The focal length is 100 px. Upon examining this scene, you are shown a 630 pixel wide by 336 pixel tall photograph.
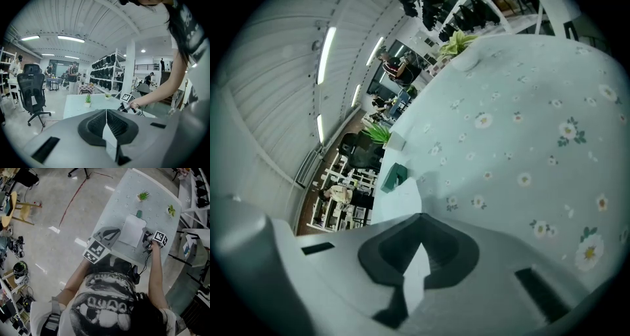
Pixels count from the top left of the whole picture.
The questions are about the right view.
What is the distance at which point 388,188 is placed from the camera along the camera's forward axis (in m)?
0.165

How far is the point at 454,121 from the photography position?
149 millimetres

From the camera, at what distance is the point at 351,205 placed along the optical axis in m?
2.933

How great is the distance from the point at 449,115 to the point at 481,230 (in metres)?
0.173

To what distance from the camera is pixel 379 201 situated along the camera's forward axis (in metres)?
0.292

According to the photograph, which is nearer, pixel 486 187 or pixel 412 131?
pixel 486 187

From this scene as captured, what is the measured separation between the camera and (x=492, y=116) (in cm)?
9.4

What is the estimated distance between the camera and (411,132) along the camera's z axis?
0.909ft

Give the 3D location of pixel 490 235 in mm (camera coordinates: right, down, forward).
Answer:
(62, 63, 67)

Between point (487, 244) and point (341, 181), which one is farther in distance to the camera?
point (341, 181)

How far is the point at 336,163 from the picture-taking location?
327.9 cm

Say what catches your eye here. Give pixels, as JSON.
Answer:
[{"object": "pale cloth", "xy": [525, 132]}]

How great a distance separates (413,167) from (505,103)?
175mm

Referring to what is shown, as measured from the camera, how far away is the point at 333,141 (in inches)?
144.87

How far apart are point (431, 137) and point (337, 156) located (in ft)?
15.564

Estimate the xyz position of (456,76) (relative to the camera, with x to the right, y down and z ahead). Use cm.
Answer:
(9.3, -23.1, 19.9)

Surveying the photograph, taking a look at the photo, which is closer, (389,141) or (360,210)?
(389,141)

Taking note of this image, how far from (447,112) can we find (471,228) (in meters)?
0.189
